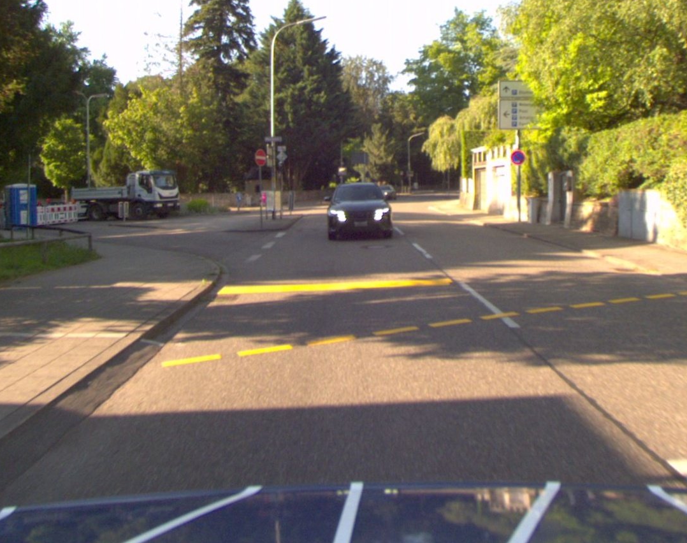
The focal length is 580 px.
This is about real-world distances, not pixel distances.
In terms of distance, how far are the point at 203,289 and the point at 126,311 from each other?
174cm

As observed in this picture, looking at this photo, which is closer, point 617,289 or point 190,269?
point 617,289

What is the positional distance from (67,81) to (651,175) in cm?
1441

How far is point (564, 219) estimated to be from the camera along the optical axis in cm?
2000

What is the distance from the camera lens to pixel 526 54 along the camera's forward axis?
627 inches

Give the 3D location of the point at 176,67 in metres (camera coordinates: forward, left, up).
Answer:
(49.48, 14.62, 17.97)

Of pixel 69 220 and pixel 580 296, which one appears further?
pixel 69 220

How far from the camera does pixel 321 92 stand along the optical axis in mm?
49217

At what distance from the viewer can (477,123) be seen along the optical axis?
33.9m

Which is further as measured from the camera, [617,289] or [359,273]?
[359,273]

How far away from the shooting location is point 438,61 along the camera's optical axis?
179 feet

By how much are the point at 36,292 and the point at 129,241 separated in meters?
10.9

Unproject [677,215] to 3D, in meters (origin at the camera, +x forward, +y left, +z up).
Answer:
(12.58, -7.38, 1.27)

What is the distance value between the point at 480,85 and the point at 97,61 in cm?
4440

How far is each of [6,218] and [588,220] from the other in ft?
90.8

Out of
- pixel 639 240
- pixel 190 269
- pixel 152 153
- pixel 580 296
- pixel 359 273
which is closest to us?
pixel 580 296

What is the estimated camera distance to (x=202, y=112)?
155 ft

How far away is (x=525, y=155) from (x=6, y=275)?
697 inches

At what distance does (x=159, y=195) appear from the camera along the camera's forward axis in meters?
32.6

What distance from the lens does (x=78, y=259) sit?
1306cm

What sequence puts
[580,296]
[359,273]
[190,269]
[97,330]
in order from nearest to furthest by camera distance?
[97,330]
[580,296]
[359,273]
[190,269]

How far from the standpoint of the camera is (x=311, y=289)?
961 cm

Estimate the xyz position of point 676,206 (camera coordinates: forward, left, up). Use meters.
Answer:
(12.53, -7.36, 1.44)
